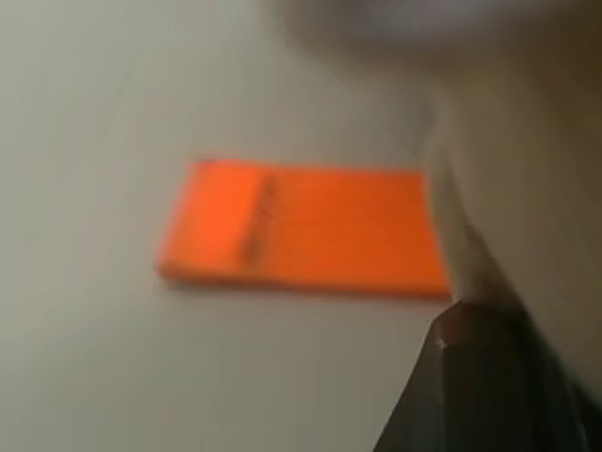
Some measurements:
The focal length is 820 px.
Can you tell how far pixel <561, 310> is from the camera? Approximately 6.0 centimetres.
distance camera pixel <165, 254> Approximately 15.2 centimetres.
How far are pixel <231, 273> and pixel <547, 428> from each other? Approximately 8.9 centimetres.
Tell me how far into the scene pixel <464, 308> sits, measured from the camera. Approximately 8.3 centimetres.
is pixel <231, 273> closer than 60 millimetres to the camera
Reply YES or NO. NO.
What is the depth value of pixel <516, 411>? Approximately 6.4 centimetres.
